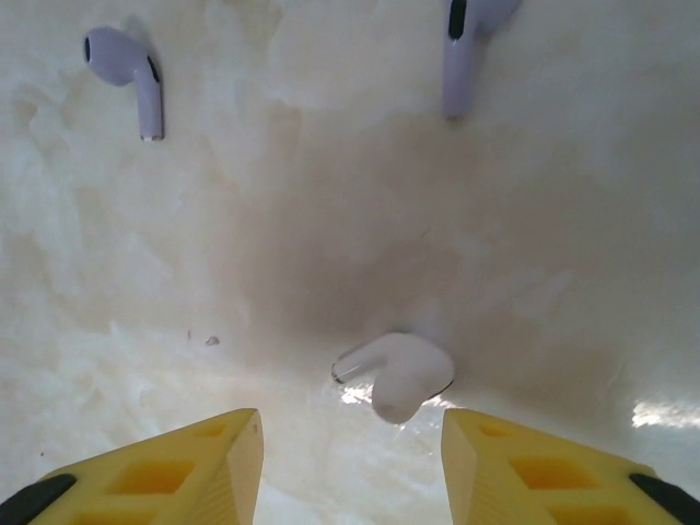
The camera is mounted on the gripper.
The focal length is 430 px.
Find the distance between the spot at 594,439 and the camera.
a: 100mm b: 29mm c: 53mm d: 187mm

a

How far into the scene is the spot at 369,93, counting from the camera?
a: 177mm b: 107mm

b

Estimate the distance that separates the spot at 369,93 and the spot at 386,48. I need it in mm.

11mm

